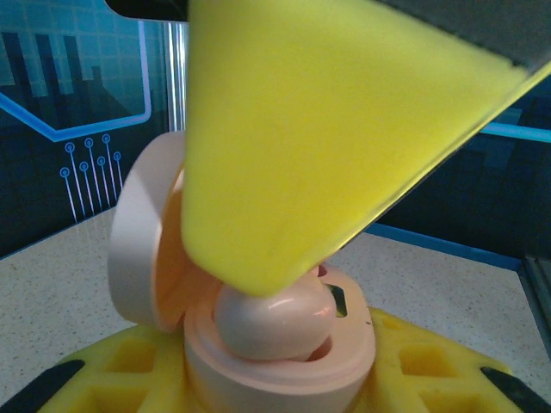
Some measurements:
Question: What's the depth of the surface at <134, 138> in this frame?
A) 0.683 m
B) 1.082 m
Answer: A) 0.683 m

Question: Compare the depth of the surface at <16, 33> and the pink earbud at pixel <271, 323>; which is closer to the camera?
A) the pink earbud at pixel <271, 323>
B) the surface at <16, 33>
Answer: A) the pink earbud at pixel <271, 323>

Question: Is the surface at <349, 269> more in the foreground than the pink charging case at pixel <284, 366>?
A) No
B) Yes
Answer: A) No

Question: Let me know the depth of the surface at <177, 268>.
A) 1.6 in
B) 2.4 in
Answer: B) 2.4 in

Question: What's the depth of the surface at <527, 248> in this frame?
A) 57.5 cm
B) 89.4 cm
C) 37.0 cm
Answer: A) 57.5 cm

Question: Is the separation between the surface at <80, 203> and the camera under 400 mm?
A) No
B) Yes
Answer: A) No

